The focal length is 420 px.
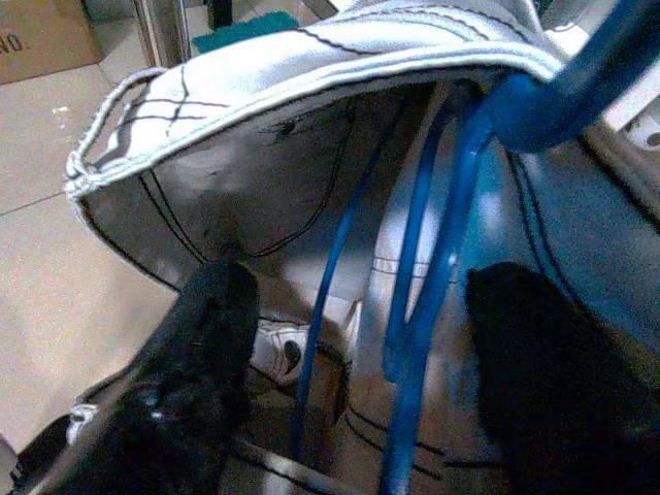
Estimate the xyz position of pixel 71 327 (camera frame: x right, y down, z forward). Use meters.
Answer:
(-0.484, 0.148, 0.764)

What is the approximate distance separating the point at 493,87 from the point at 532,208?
0.038 meters

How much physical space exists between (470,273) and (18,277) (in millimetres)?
934

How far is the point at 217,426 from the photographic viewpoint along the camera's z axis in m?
0.077

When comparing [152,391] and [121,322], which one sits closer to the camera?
[152,391]

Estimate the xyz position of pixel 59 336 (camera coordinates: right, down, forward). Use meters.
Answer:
(-0.501, 0.163, 0.754)

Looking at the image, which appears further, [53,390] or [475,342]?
[53,390]

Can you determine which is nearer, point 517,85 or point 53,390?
point 517,85

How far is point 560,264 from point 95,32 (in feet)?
4.058

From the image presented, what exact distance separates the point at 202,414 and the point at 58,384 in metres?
0.822

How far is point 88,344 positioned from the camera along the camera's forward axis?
755 millimetres

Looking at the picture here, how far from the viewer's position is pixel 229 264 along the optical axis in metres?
0.098

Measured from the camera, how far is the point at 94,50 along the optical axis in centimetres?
100.2

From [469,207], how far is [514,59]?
1.38 inches

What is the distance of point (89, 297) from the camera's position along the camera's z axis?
790 millimetres

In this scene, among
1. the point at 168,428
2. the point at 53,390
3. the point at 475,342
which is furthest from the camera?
the point at 53,390

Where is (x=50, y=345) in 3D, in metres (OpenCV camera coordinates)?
(-0.511, 0.177, 0.745)

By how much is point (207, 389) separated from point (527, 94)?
0.078 metres

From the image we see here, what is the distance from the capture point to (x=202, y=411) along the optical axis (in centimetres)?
6.7

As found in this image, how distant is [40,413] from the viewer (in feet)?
2.280

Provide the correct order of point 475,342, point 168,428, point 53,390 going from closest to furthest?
point 168,428
point 475,342
point 53,390

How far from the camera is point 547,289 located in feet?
0.276

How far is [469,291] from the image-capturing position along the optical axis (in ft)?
0.330
